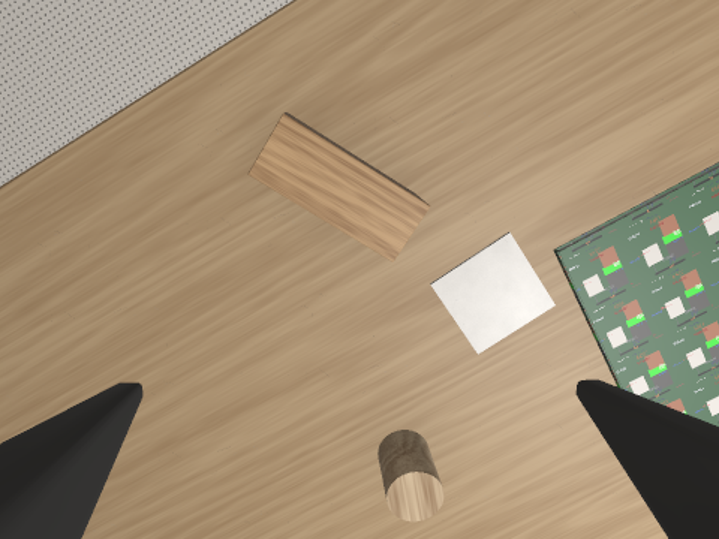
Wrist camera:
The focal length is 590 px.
the book at [689, 300]–the tile at [493, 292] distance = 0.17 metres
the tile at [493, 292] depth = 0.51 metres
distance from camera to the book at [689, 300] = 0.51 metres
camera range to the cylinder at [409, 476] = 0.48 metres
nearest pick (pixel [586, 86], the block at [339, 187]) = the block at [339, 187]
pixel [354, 482] camera depth = 0.55 metres
nearer the camera, pixel [187, 134] or pixel [553, 376] = pixel [187, 134]
